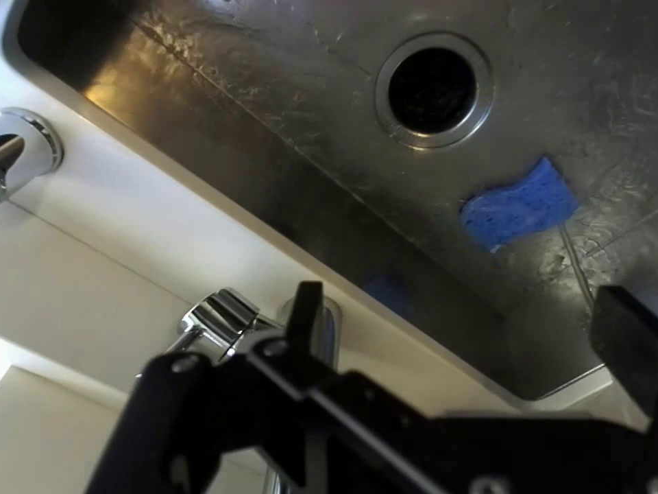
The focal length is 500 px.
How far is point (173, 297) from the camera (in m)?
0.424
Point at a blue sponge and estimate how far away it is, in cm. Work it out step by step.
Pixel: (512, 211)
Edge pixels: (472, 236), (564, 182)
Size in pixels = √((564 − 472)² + (236 − 182)²) = 107 px
True size ≈ 11.2 cm
Depth = focal length × true size ÷ size in pixels = 500 × 11.2 ÷ 107 = 52.3 cm
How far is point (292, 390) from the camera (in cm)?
9.9
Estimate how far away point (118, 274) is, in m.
0.400
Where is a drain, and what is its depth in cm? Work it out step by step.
Pixel: (432, 97)
Edge pixels: (376, 104), (491, 76)
Size in pixels = √((491 − 376)² + (104 − 76)²) = 118 px
True size ≈ 11.3 cm
Depth = focal length × true size ÷ size in pixels = 500 × 11.3 ÷ 118 = 47.9 cm
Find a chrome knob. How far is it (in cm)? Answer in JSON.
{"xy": [9, 151], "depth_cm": 30.6}
